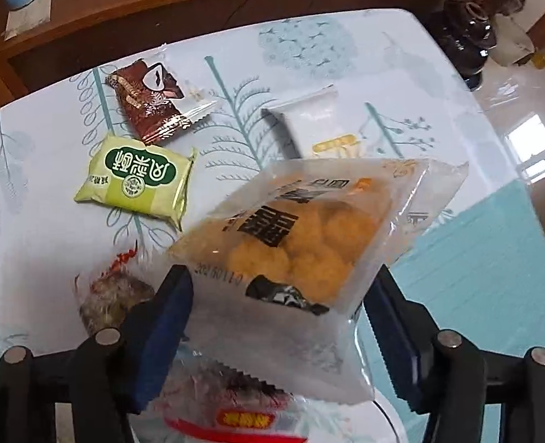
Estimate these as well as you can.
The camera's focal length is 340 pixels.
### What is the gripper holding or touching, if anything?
The gripper is holding a clear plastic packet with round, golden-orange food inside.

### Would you say the spot at pixel (3,199) sits under 80mm away from the camera?
no

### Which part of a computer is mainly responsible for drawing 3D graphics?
The graphics processor, or GPU

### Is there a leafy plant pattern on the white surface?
Yes, there is.

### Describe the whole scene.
A black two-fingered gripper is over a white and teal surface decorated with leafy patterns, with a clear packet of golden food between its fingers. Several small snack packets in green, brown, white and red lie around it.

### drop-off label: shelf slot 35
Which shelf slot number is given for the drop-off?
The drop-off is shelf slot 35.

